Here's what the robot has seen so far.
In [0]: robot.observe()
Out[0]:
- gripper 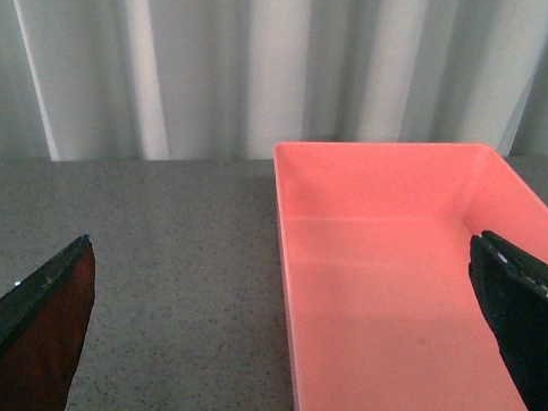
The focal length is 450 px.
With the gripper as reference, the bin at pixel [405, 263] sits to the right.
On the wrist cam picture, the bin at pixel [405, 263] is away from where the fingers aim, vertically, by 28.4 cm down.
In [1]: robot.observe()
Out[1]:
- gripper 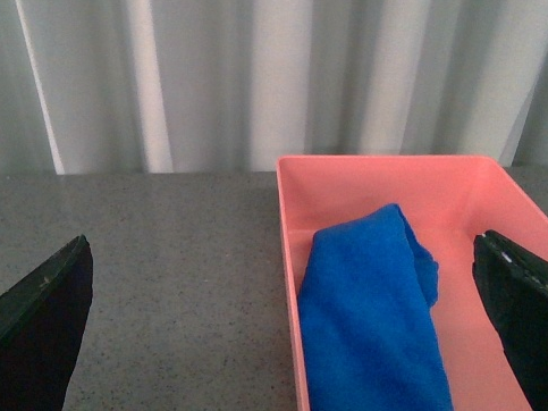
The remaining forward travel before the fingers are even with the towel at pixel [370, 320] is 18.4 cm.
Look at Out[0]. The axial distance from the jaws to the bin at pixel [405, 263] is 27.9 cm.
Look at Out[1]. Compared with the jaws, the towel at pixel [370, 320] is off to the right.
